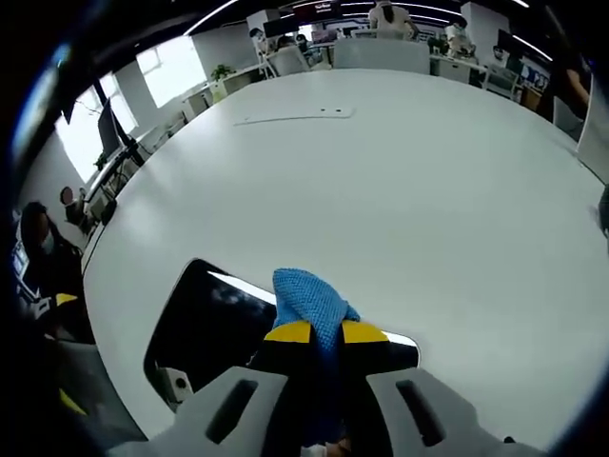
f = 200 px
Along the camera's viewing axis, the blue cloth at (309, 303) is 10.2 cm out.
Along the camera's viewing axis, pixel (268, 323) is 13.6 cm out.
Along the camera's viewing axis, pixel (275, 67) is 139.1 cm out.
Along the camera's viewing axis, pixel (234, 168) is 28.9 cm out.
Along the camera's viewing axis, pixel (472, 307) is 11.1 cm out.
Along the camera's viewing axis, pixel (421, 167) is 21.1 cm out.
